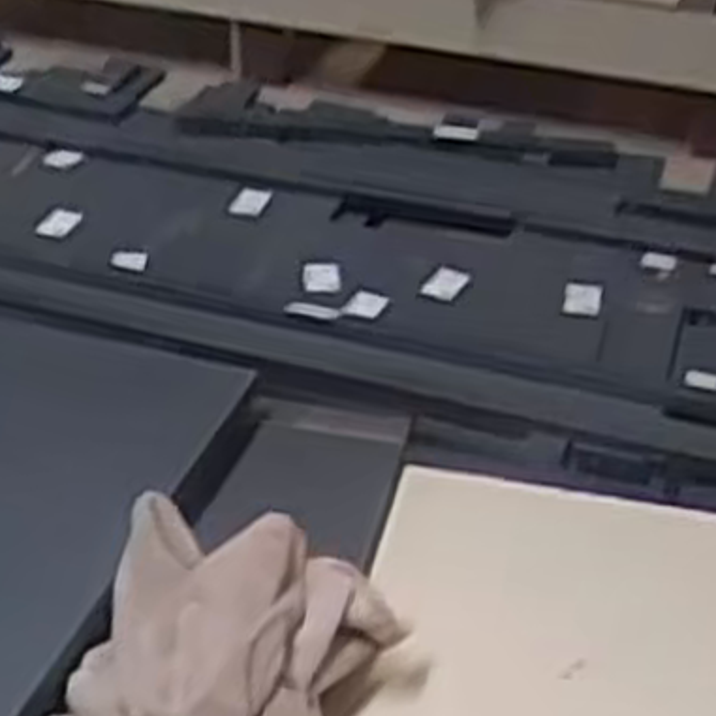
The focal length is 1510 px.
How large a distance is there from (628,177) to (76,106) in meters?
0.864

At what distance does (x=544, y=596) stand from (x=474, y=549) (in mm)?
55

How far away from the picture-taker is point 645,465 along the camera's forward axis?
5.287 ft

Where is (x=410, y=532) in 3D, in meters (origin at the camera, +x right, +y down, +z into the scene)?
(0.034, 0.111, 0.956)

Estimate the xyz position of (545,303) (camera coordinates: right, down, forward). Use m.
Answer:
(0.238, -0.068, 1.928)

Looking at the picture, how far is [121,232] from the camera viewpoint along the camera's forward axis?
82.46 inches

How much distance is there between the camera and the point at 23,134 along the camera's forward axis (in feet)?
7.573

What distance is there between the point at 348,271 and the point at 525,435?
46.7 centimetres

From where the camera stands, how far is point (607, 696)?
0.856 meters

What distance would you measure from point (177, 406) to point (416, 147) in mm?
1298

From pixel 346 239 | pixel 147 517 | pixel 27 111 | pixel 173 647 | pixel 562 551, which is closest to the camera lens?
pixel 173 647

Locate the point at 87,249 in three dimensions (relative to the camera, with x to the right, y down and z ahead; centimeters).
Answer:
(-36.8, -14.7, 206.4)

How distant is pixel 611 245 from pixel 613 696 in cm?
126.2

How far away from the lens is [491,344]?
1.803m

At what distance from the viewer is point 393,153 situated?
7.367 feet

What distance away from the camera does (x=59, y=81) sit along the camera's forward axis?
2458 millimetres

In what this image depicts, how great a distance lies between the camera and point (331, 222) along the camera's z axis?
2126mm

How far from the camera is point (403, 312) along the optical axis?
1.889m

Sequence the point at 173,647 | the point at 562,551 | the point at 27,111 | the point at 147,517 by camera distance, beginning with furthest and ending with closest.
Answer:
1. the point at 27,111
2. the point at 562,551
3. the point at 147,517
4. the point at 173,647

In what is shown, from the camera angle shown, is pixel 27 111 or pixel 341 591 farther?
pixel 27 111

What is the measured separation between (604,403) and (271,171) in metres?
0.753

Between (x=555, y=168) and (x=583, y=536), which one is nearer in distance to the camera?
(x=583, y=536)
